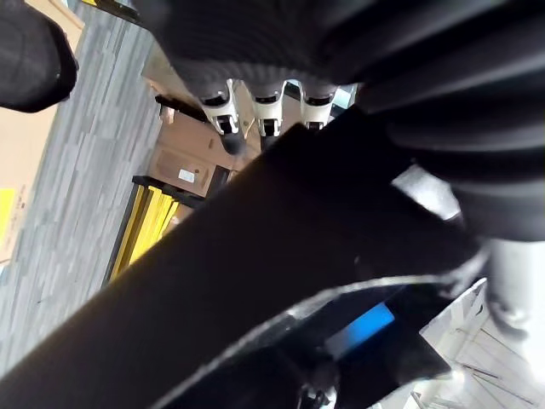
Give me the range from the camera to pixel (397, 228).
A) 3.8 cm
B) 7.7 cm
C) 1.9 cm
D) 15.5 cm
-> B)
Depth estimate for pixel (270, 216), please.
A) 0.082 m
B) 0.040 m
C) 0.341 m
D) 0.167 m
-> A)
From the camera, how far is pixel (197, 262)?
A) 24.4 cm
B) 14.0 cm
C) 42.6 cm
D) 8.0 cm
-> D)
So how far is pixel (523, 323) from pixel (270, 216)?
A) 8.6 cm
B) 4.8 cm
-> A)
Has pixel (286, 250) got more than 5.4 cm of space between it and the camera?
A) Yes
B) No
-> A)
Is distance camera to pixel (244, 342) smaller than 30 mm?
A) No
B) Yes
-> A)
